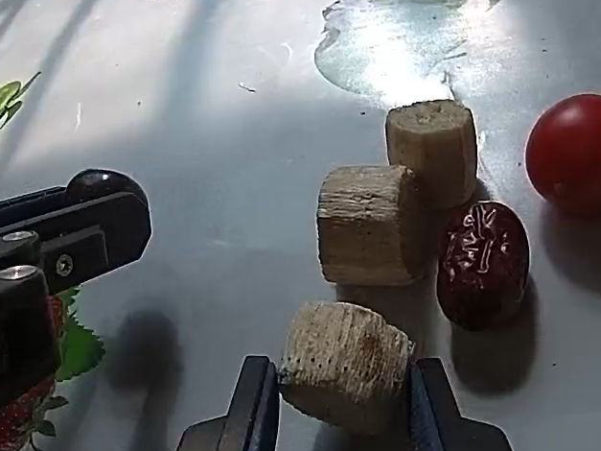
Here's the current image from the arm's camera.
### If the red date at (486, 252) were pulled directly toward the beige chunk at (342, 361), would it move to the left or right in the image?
left

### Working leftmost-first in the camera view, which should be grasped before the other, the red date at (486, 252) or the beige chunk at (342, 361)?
the beige chunk

